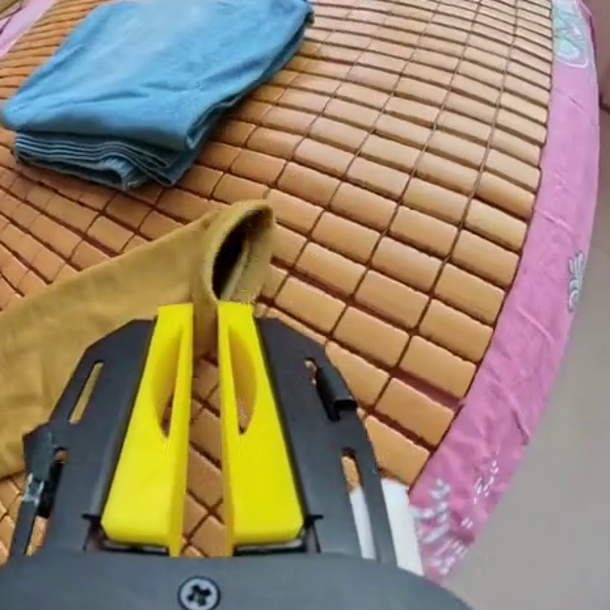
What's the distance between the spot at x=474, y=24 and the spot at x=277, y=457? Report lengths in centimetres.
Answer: 40.7 cm.
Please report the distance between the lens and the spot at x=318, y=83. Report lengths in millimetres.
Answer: 274 mm.
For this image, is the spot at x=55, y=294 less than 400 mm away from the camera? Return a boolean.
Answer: True
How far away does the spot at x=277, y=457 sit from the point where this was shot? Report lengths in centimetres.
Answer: 7.1 cm.
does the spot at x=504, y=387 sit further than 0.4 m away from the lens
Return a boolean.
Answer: False
